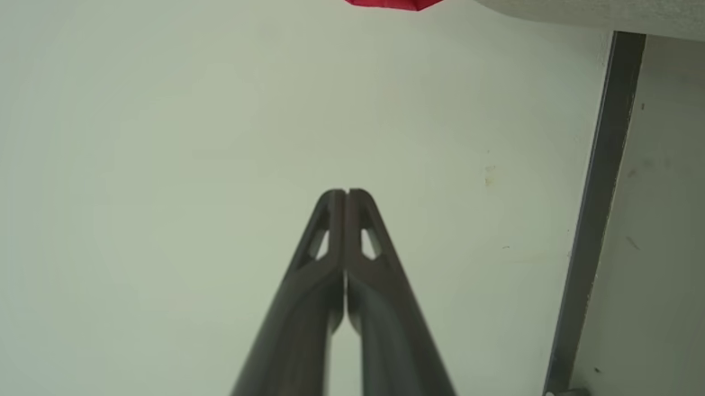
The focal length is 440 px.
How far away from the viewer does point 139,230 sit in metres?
0.622

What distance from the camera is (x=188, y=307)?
0.691 metres

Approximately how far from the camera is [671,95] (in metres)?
0.544

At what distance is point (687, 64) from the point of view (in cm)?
51.6

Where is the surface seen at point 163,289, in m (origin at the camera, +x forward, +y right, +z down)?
(0.670, -0.278, 0.135)

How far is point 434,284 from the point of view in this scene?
718 millimetres

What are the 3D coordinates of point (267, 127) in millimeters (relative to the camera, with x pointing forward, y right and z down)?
(573, -106, -91)

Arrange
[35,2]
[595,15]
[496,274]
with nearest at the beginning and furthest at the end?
[595,15]
[35,2]
[496,274]

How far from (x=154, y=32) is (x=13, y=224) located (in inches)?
12.85

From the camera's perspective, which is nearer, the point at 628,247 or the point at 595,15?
the point at 595,15

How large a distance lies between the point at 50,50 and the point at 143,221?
23.5 centimetres

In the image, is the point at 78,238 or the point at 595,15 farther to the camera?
the point at 78,238

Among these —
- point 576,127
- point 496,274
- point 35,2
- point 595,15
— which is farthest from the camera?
point 496,274

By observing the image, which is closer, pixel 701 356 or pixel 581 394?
pixel 701 356

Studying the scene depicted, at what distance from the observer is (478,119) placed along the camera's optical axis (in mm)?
596

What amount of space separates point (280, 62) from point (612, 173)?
0.507 meters

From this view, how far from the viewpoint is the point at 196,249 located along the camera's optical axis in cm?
64.6

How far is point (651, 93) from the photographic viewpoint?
22.65 inches

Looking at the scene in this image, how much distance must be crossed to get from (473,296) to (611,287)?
0.715 ft

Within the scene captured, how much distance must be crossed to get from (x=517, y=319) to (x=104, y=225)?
0.668m

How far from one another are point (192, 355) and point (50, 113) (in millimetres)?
421

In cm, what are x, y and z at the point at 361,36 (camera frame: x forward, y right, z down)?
(53.2, 1.2, -19.5)

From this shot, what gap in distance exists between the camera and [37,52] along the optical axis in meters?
0.506
